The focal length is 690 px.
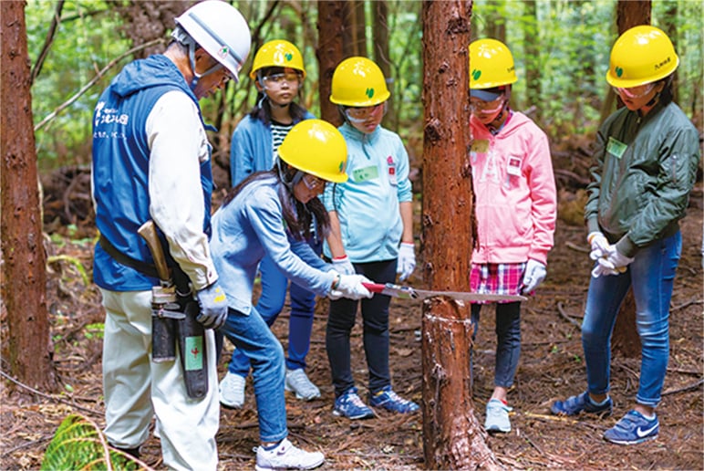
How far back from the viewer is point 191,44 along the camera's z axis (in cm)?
284

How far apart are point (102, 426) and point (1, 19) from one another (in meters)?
2.46

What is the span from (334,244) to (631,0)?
8.10 feet

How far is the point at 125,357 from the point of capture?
9.51ft

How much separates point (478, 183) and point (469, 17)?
1001 mm

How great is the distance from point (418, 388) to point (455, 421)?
122cm

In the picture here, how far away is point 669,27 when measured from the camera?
9.88 metres

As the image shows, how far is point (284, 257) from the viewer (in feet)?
10.5

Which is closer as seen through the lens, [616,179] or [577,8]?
[616,179]

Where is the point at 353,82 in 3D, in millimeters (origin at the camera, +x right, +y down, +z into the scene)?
(8, -855, 3883)

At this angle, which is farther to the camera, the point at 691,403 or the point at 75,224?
the point at 75,224

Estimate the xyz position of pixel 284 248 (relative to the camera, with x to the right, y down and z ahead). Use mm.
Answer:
(-310, 61, 3207)

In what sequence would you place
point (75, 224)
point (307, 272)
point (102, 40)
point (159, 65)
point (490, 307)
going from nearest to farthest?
point (159, 65) → point (307, 272) → point (490, 307) → point (75, 224) → point (102, 40)

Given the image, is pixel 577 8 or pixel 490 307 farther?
pixel 577 8

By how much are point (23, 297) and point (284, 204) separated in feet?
6.49

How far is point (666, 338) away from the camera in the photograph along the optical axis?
141 inches

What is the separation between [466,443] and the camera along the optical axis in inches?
124

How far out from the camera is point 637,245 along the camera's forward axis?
3.42 meters

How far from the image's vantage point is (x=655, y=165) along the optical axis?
3.48m

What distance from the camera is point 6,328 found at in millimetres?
4418

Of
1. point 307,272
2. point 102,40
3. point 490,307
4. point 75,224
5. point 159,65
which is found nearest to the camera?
point 159,65

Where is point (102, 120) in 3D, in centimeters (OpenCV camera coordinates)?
(-98, -45, 274)

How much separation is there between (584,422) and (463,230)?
148 centimetres
